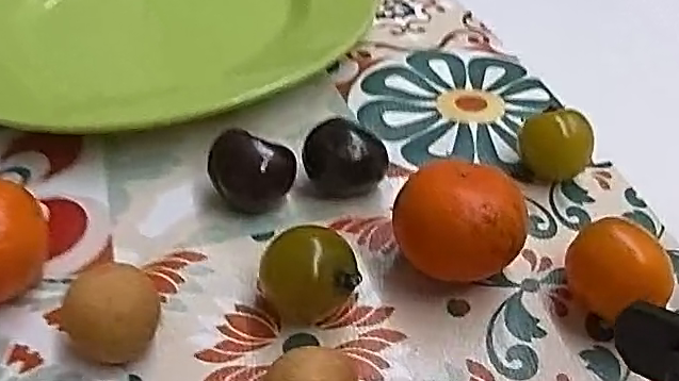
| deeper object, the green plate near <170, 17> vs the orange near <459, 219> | green plate |
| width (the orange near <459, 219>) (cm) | 3.9 |
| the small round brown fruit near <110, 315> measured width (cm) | 2.6 |
